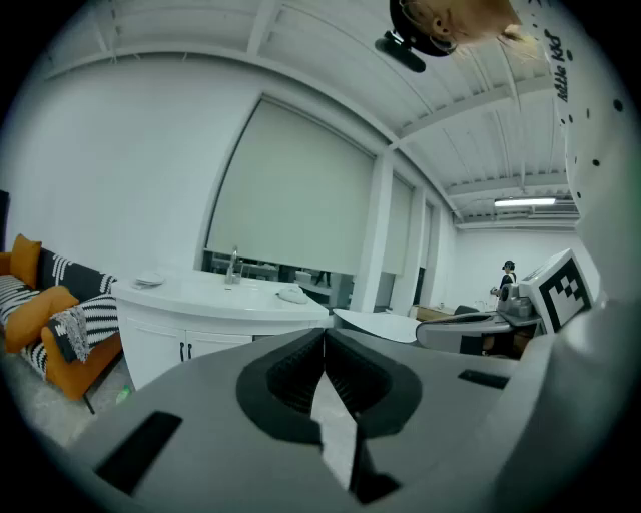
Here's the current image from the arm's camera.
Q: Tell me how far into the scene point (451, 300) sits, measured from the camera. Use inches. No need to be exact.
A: 120
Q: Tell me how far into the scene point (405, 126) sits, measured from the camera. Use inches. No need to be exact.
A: 58
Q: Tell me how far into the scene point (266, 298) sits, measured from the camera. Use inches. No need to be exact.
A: 34
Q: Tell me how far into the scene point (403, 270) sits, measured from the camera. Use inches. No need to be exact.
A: 89
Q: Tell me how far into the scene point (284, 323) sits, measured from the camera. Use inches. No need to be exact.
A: 27
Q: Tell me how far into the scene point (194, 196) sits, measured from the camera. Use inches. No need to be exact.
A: 31
